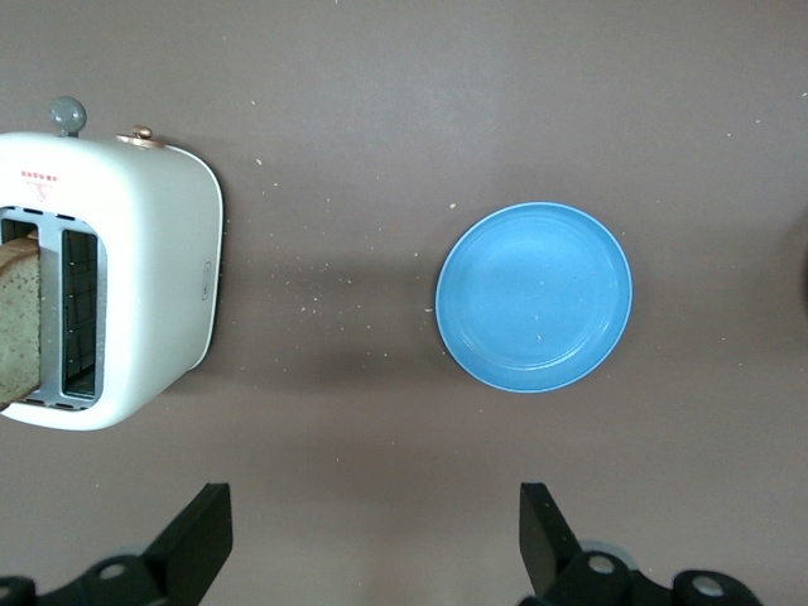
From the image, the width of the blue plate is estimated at 20.1 centimeters.
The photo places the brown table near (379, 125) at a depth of 47.2 centimeters.
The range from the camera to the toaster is 34.9 centimeters.
